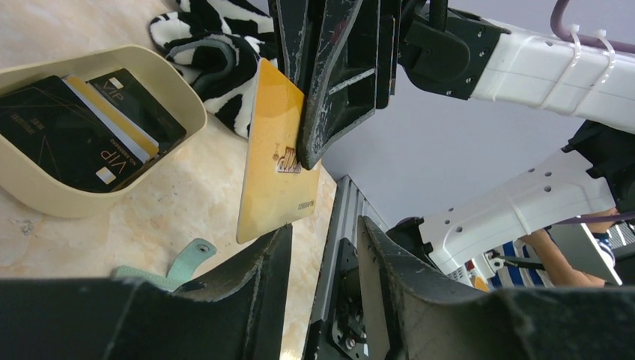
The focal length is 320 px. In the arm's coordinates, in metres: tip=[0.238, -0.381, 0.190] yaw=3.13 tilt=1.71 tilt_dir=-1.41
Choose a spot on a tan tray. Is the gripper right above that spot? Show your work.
Tan tray: at (62, 202)
Spot straight below the gripper: (126, 343)
Offset right in the image ≈ -0.088 m
Offset up in the image ≈ 0.047 m
Image right, in the arm's axes = (cos(yaw), sin(yaw)) = (cos(3.13), sin(3.13)) = (-1.000, 0.012)
Image up, in the arm's axes = (-sin(yaw), cos(yaw)) = (-0.012, -1.000)
Move = offset right · image right + offset up · image up = -0.088 · (-1.000, 0.012) + 0.047 · (-0.012, -1.000) = (0.087, -0.048) m
Target = tip + move = (0.238, -0.381) + (0.087, -0.048) = (0.325, -0.429) m
Distance to move = √(0.087² + (-0.048)²) = 0.099 m
Lined up (within 0.02 m)? 0.099 ≥ 0.02, so no
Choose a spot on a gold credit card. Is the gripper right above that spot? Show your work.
Gold credit card: at (278, 199)
Spot straight below the gripper: (126, 343)
Offset right in the image ≈ -0.030 m, ignoring height (the point only appears right of the landing spot because of the viewpoint)
Offset up in the image ≈ -0.011 m, ignoring height (the point only appears above the landing spot because of the viewpoint)
Image right, in the arm's axes = (cos(yaw), sin(yaw)) = (cos(3.13), sin(3.13)) = (-1.000, 0.012)
Image up, in the arm's axes = (-sin(yaw), cos(yaw)) = (-0.012, -1.000)
Move = offset right · image right + offset up · image up = -0.030 · (-1.000, 0.012) + (-0.011) · (-0.012, -1.000) = (0.030, 0.011) m
Target = tip + move = (0.238, -0.381) + (0.030, 0.011) = (0.268, -0.370) m
Distance to move = √(0.030² + 0.011²) = 0.032 m
Lined up (within 0.02 m)? 0.032 ≥ 0.02, so no
